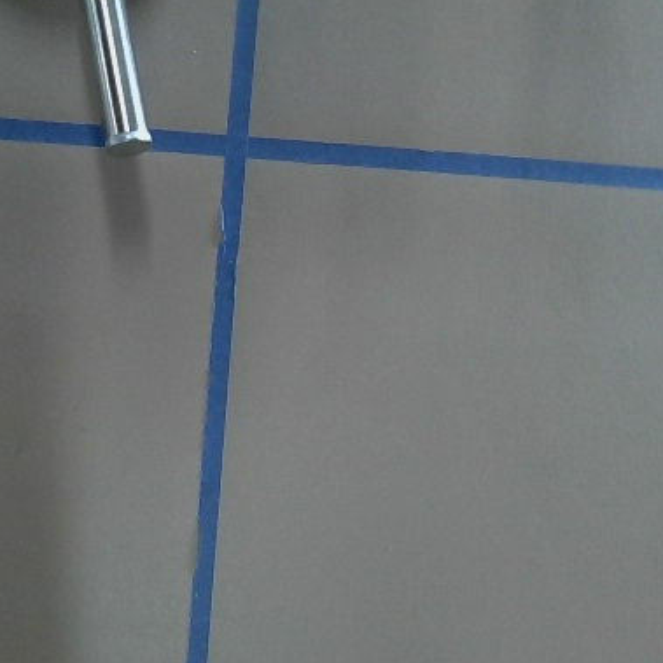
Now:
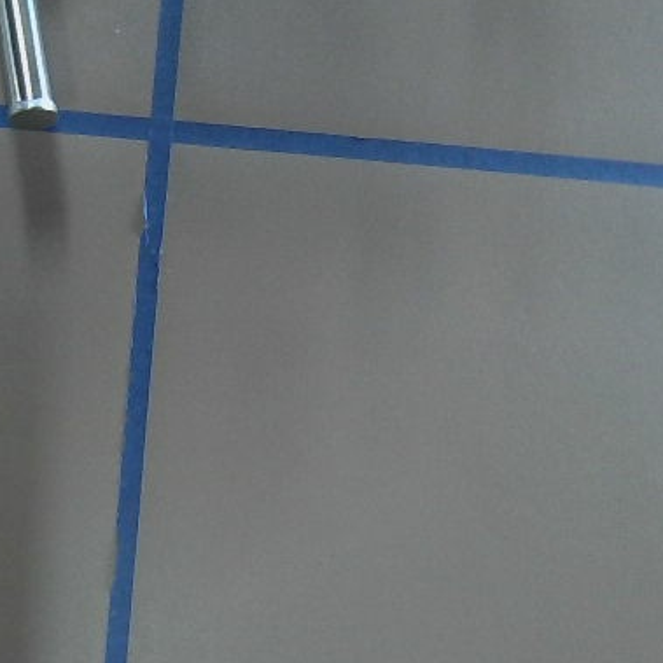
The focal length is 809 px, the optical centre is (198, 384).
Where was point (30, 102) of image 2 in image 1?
[127, 134]
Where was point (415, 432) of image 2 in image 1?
[474, 428]
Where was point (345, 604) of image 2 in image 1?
[408, 586]
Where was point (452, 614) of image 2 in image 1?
[506, 594]
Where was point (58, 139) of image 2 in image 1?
[141, 157]
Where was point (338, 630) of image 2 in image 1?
[402, 609]
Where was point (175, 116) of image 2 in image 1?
[250, 132]
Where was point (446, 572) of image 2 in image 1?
[502, 556]
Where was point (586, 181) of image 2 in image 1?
[639, 189]
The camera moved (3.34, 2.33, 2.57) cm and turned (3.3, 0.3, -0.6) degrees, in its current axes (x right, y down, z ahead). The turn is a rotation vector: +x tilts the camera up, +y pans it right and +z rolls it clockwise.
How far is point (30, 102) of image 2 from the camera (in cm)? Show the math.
In image 1: (127, 134)
Lens distortion: small
With the camera's turn undone = (127, 134) rotated by (-3.3, -0.3, 0.6) degrees = (126, 183)
Parallax in x = 126 - 30 = 96 px
Pixels from centre = 126 - 198 = -72 px
Depth = (focal length * move right - pixels from centre * move ahead) / parallax = (809 * 3.34 - (-72) * 2.57) / 96 = (2702.06 - (-185.04)) / 96 = 2887.1 / 96 = 30.1 cm
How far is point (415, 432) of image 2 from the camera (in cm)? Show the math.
In image 1: (474, 428)
Lens distortion: small
With the camera's turn undone = (474, 428) rotated by (-3.3, -0.3, 0.6) degrees = (470, 478)
Parallax in x = 470 - 415 = 55 px
Pixels from centre = 470 - 198 = 272 px
Depth = (focal length * move right - pixels from centre * move ahead) / parallax = (809 * 3.34 - 272 * 2.57) / 55 = (2702.06 - 699.04) / 55 = 2003.02 / 55 = 36.4 cm
